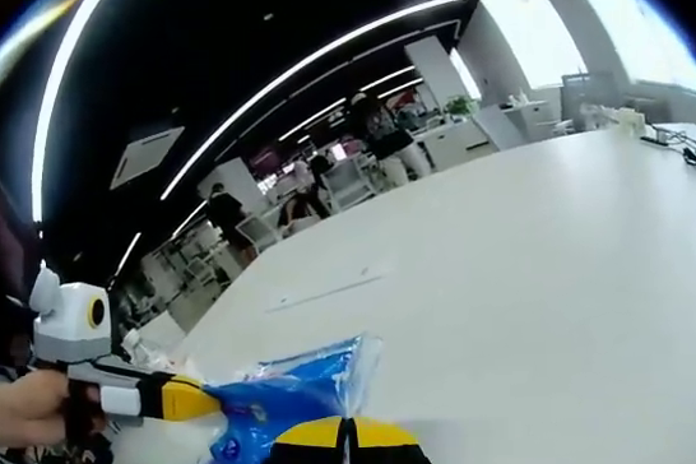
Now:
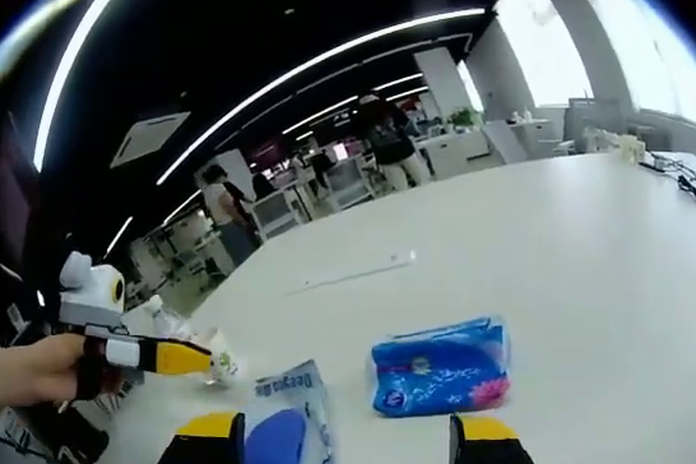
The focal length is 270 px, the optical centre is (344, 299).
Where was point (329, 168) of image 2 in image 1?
[327, 170]
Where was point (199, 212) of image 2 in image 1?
[207, 222]
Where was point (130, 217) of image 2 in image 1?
[138, 233]
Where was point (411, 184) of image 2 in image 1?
[411, 178]
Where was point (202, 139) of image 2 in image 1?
[200, 152]
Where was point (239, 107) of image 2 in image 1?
[233, 117]
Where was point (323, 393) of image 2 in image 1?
hidden
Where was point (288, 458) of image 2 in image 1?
out of view
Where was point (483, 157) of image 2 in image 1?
[482, 145]
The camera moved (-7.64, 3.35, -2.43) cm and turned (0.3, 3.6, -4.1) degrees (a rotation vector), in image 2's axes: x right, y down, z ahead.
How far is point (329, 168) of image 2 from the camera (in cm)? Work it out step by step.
Match in image 1: (327, 170)
Lens distortion: too large to triangulate
Estimated depth ≈ 252.5 cm
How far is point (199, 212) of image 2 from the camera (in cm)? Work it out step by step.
Match in image 1: (207, 222)
Lens distortion: too large to triangulate
Estimated depth ≈ 489.9 cm
